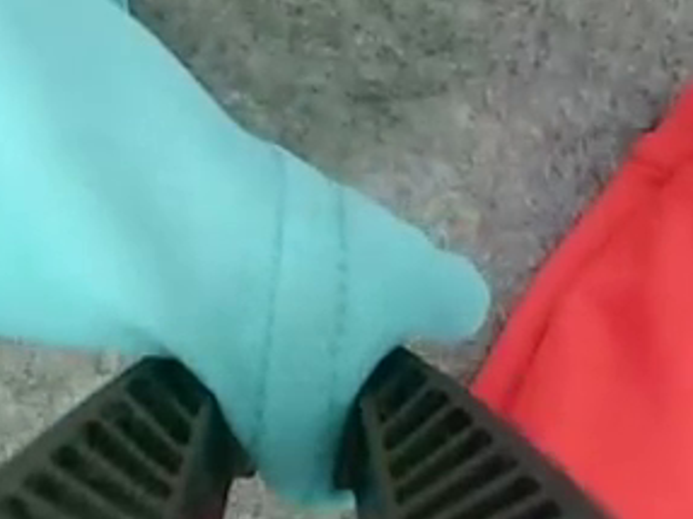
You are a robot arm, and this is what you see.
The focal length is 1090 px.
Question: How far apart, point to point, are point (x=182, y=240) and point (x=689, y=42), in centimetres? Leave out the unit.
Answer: 21

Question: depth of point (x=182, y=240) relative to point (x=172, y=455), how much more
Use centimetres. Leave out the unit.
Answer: 2

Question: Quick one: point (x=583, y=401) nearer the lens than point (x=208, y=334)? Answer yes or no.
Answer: no

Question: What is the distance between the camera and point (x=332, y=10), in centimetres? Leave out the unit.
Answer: 28

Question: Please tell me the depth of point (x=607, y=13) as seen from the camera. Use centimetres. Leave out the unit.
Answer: 30

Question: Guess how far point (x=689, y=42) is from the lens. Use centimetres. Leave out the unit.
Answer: 30

